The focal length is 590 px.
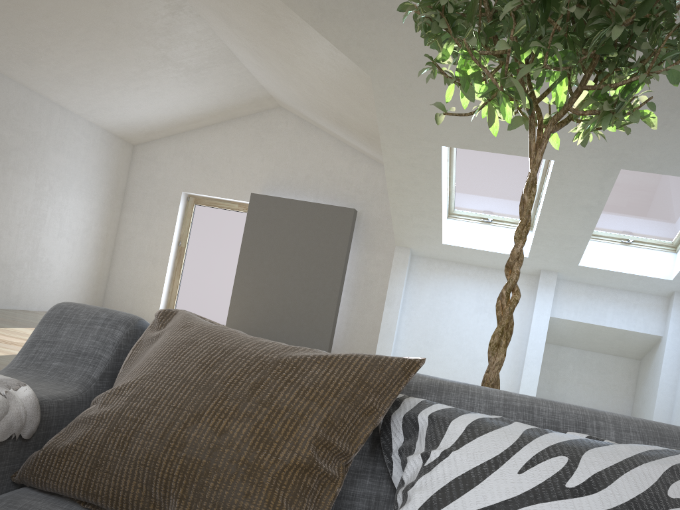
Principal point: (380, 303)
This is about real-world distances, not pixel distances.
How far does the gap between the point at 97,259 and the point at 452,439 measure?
9.43m

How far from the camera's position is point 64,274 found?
8.48m

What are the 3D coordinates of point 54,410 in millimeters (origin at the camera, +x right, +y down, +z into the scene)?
(-564, 183, 1017)

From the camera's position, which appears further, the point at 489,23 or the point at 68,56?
the point at 68,56

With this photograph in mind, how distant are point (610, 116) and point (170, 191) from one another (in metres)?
8.91

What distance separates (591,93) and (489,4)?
40 cm

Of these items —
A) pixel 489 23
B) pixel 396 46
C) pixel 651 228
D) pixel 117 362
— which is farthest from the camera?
pixel 651 228

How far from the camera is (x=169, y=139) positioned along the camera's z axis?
9.39 metres

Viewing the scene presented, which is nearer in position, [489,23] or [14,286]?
[489,23]

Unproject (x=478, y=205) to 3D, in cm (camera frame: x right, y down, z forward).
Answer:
(117, -117, 704)

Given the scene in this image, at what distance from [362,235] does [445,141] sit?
133 inches

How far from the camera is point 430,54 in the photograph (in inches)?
183

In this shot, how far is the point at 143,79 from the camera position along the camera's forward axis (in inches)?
299

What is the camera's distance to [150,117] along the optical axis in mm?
8657

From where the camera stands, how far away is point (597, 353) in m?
8.08

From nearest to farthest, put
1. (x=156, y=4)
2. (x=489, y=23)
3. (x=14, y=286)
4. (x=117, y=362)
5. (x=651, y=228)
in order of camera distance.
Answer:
(x=117, y=362), (x=489, y=23), (x=156, y=4), (x=651, y=228), (x=14, y=286)

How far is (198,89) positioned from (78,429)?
810cm

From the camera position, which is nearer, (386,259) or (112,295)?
(386,259)

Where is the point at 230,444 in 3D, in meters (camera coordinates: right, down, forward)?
(-0.22, 0.20, 0.84)

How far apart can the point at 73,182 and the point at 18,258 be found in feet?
4.53

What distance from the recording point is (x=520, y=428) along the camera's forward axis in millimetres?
892

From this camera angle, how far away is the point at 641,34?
1.48m

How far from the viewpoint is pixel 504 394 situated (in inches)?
42.7
